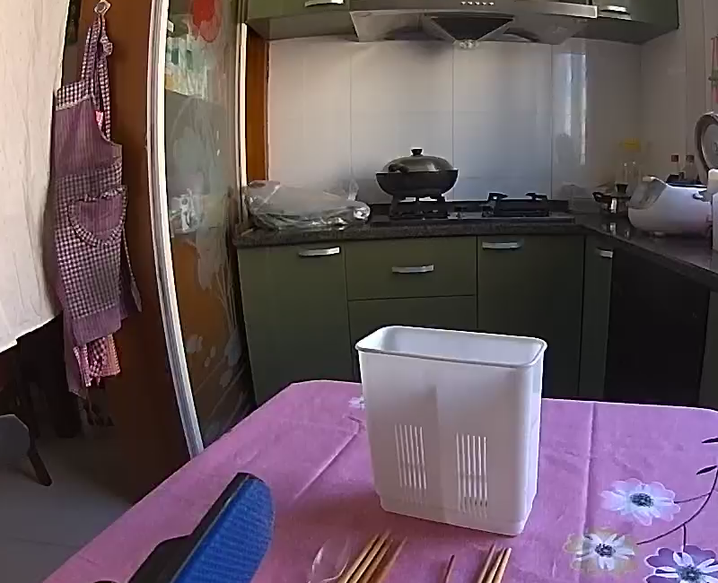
- Between the spot at pixel column 111, row 33 and the wok at pixel column 417, row 177, what's closest to the camera? Answer in JSON.
- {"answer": "spot at pixel column 111, row 33"}
- How far back from the lens is the hanging apron at pixel column 92, row 239 in metres? Roughly is fine. Answer in JSON.
- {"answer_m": 1.4}
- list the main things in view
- white slotted container, chopsticks, floral tablecloth, lidded pan, stove, range hood, cabinets, plastic bag, checked apron
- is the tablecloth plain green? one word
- No
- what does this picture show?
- A kitchen with a white slotted container and chopsticks on a pink floral tablecloth, with a stove and green cabinets behind.
